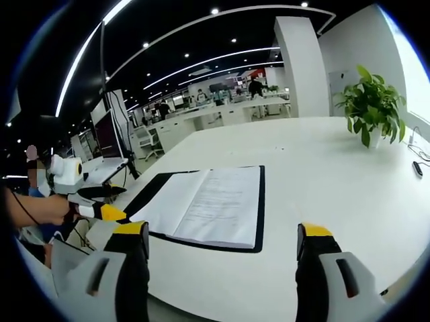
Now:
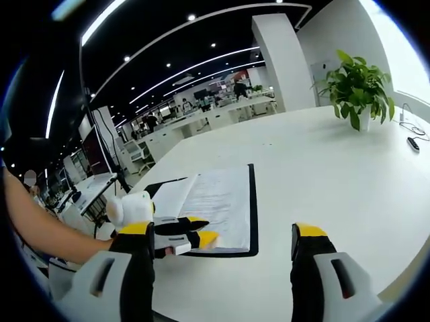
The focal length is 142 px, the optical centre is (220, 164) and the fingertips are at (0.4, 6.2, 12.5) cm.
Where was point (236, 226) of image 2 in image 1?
[244, 223]
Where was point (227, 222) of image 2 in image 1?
[236, 218]
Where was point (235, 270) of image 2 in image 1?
[239, 263]
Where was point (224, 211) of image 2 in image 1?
[233, 208]
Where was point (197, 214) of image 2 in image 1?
[207, 207]
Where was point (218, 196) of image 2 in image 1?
[228, 193]
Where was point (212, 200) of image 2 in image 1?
[222, 196]
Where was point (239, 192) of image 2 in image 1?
[249, 191]
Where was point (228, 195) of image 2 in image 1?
[239, 193]
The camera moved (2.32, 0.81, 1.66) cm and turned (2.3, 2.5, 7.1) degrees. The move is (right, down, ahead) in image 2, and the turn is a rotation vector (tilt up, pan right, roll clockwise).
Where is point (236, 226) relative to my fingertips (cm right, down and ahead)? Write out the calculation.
In image 1: (244, 223)
Lens distortion: too large to triangulate
Depth ≈ 25.9 cm
Right of the camera ≈ 3.1 cm
Down from the camera ≈ 12.3 cm
From the fingertips = (right, down, depth) - fingertips = (3.1, 12.3, 25.9) - (0.4, 6.2, 12.5) = (2.7, 6.1, 13.4) cm
Would closing now pinch that exact spot? no
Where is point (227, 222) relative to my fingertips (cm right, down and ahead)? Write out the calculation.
In image 1: (236, 218)
Lens distortion: too large to triangulate
Depth ≈ 27.7 cm
Right of the camera ≈ 1.4 cm
Down from the camera ≈ 12.1 cm
From the fingertips = (right, down, depth) - fingertips = (1.4, 12.1, 27.7) - (0.4, 6.2, 12.5) = (1.0, 5.9, 15.2) cm
Would closing now pinch that exact spot? no
